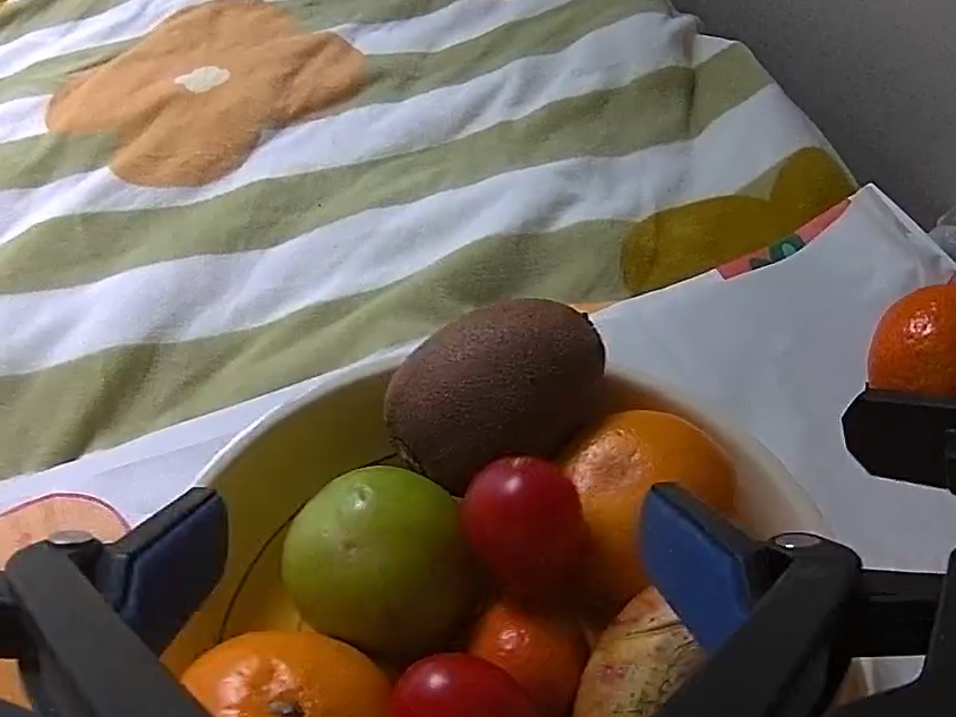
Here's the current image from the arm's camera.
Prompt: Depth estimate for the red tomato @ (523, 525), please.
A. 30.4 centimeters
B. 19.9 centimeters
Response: B

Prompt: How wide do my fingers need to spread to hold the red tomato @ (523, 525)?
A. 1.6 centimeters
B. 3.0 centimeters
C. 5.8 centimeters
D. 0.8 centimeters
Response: B

